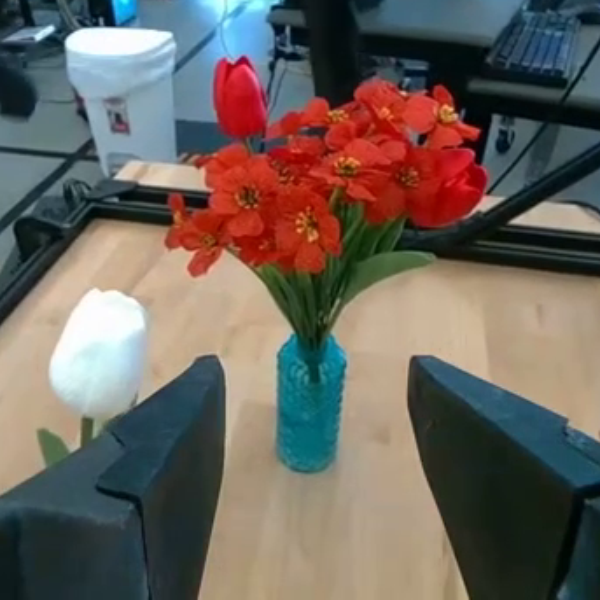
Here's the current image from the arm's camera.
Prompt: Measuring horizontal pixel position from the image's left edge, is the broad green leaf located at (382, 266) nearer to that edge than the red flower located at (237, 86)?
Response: no

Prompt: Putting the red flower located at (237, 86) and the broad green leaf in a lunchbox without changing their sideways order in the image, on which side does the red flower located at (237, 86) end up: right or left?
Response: left

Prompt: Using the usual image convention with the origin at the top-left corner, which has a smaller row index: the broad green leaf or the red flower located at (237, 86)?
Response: the red flower

